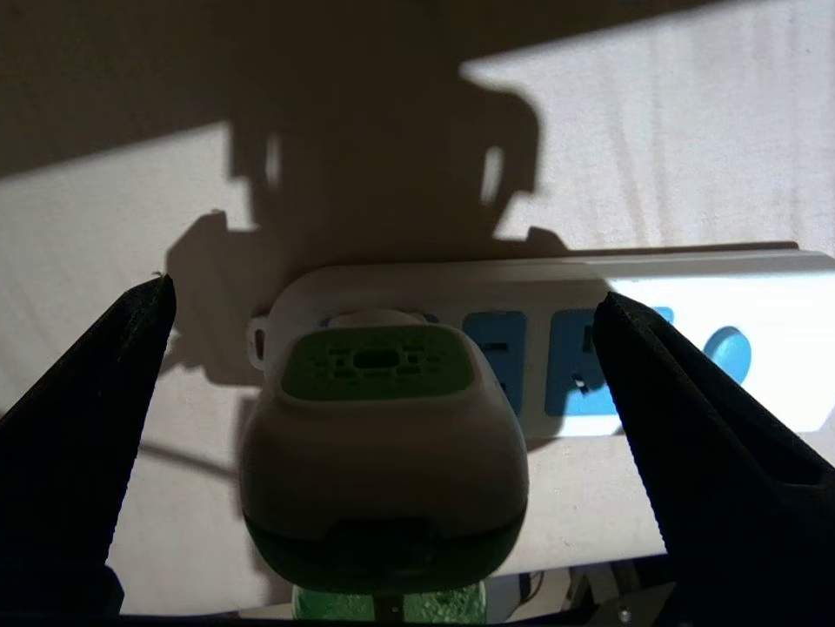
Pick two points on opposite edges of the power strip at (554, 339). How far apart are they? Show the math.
Real span ≈ 5.5 cm
Endpoints: (552, 259), (557, 436)
Span in pixels = √((557 - 552)² + (436 - 259)²) = 177 px
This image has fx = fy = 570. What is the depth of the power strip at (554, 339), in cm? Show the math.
Distance = focal length · real span / span in pixels = 570 · 5.5 / 177 = 17.7 cm
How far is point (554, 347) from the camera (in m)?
0.162
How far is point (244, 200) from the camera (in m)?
0.180
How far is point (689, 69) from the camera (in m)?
0.162
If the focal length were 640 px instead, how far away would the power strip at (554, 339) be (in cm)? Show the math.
Distance = focal length · real span / span in pixels = 640 · 5.5 / 177 = 19.9 cm
